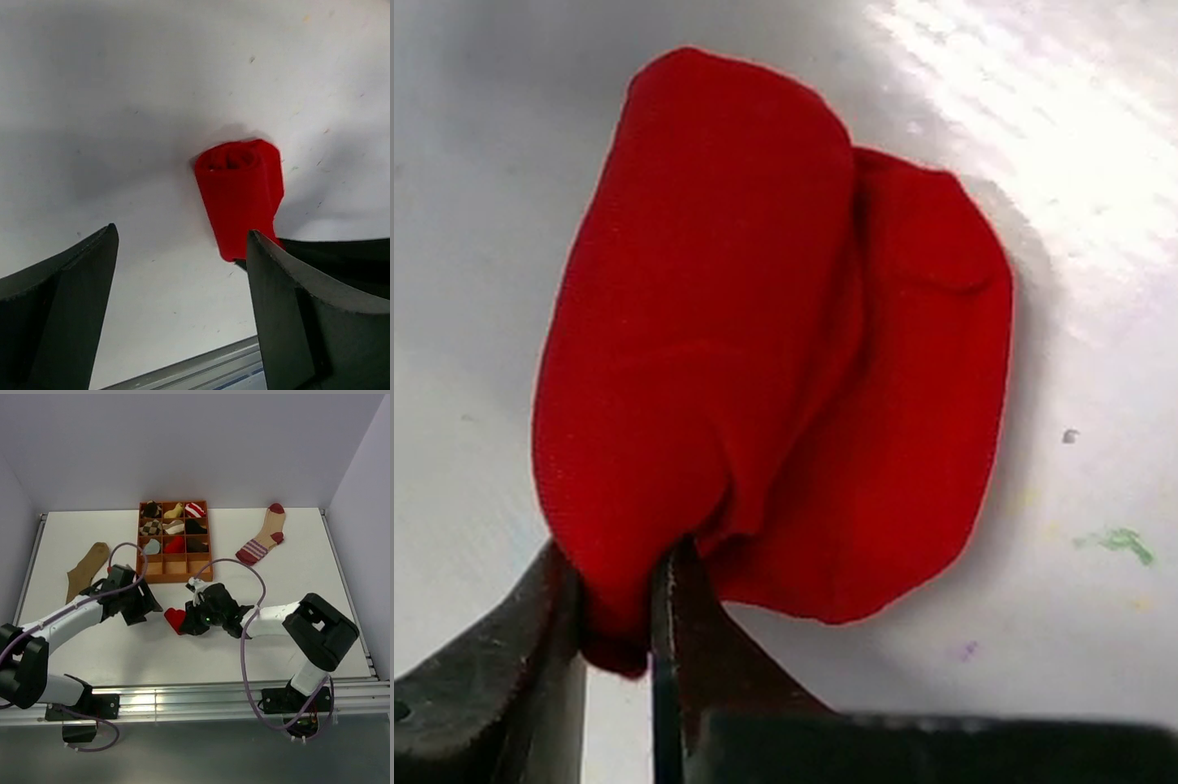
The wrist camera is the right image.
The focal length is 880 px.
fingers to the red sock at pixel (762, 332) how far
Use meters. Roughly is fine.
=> 0.05 m
